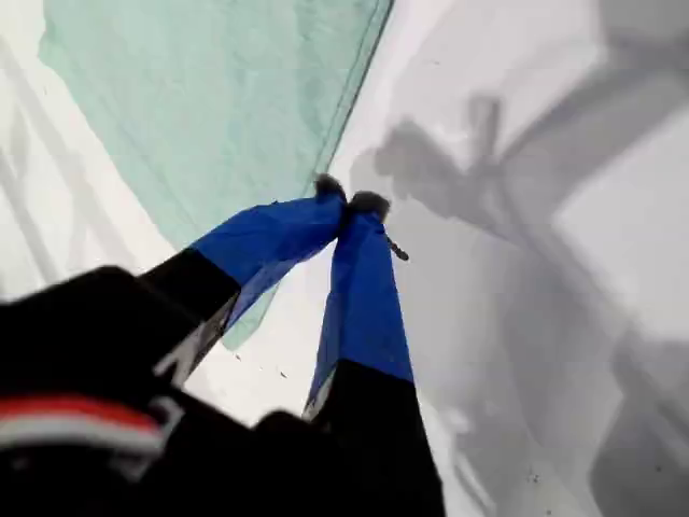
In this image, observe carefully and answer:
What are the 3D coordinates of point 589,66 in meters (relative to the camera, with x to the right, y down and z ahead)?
(0.061, -0.047, 0.130)

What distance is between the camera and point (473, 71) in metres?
0.15

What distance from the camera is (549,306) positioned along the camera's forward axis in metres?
0.16

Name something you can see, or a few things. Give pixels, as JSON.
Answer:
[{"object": "shirt", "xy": [214, 97]}]

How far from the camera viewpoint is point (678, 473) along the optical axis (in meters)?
0.15

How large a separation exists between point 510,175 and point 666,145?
0.04 metres

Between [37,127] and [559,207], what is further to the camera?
[37,127]

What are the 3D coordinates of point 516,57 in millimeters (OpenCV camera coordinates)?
(47, -54, 142)

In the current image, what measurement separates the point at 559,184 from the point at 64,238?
43.6cm

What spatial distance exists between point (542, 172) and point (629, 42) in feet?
0.12

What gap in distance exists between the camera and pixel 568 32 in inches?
5.15

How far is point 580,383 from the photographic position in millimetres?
162

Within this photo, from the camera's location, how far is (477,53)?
148 millimetres

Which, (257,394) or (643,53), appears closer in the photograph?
(643,53)

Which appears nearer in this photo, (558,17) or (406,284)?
(558,17)

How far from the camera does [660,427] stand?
0.489ft

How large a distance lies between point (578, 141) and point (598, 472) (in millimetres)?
103

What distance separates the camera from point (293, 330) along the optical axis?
0.827 feet
